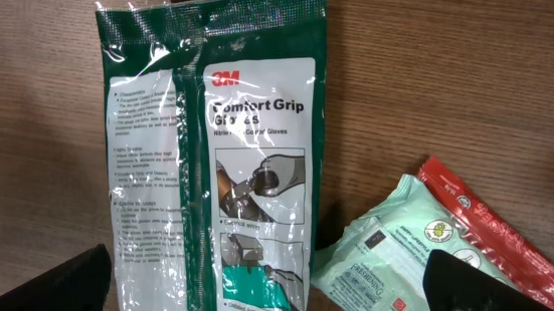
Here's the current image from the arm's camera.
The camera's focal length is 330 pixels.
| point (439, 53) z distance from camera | 7.1 in |
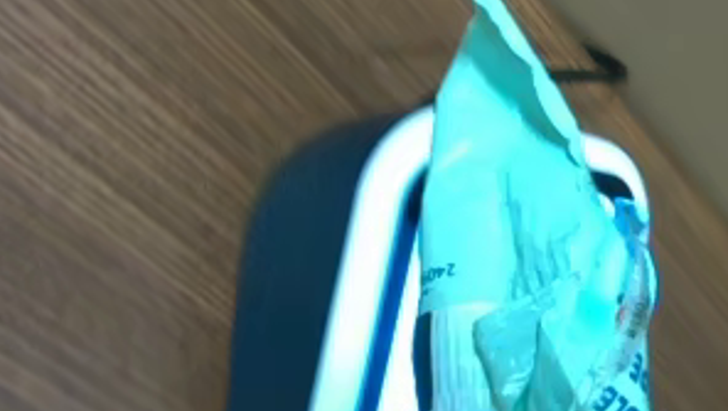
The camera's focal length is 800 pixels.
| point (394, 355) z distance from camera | 6.5 in |
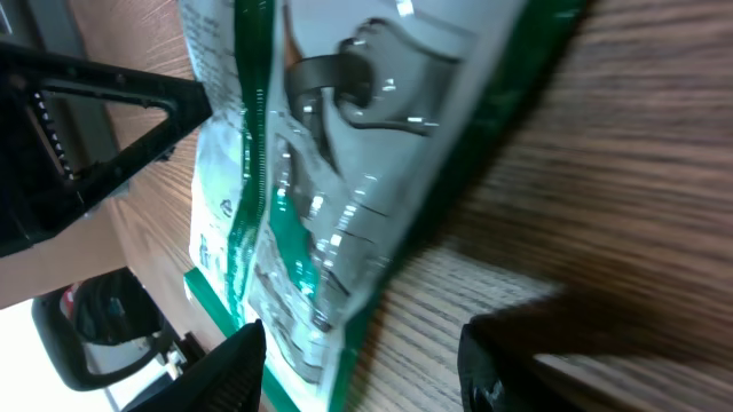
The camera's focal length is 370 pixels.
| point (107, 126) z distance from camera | 14.7 in |
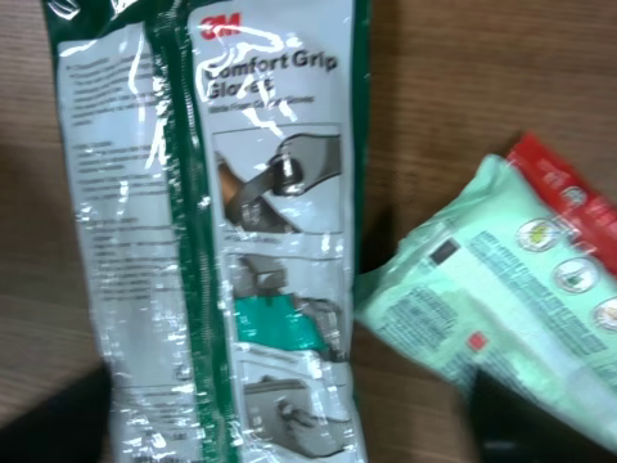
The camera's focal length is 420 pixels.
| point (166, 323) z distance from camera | 7.2 in |
